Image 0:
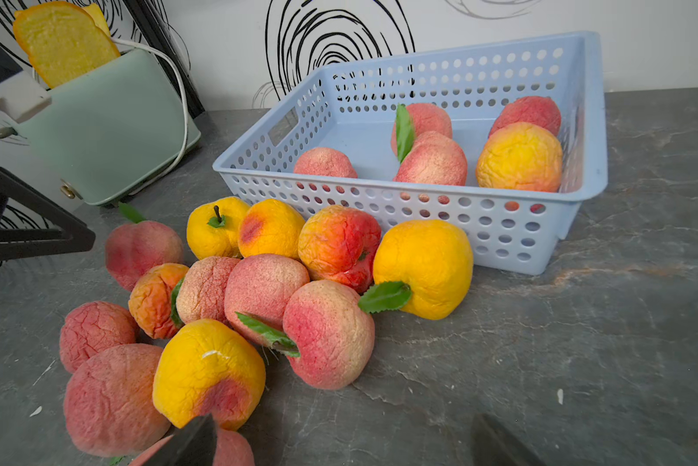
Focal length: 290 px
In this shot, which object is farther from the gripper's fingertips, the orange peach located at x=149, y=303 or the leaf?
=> orange peach
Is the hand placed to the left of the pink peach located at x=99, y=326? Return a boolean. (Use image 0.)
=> false
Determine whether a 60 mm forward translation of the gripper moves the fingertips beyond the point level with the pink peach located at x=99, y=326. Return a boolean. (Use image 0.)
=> false
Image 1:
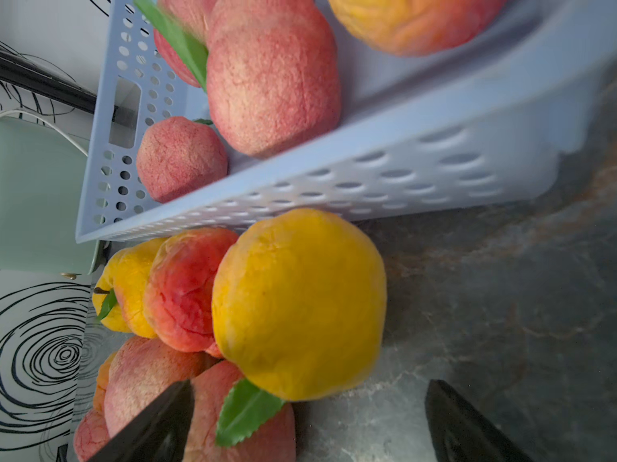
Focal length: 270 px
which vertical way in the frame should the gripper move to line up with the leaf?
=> down
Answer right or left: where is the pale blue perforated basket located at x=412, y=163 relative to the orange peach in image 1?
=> right
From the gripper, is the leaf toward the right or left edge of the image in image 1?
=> left
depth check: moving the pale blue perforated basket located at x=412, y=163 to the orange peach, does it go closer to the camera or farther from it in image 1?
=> farther
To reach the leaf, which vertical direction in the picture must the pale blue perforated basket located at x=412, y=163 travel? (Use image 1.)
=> down
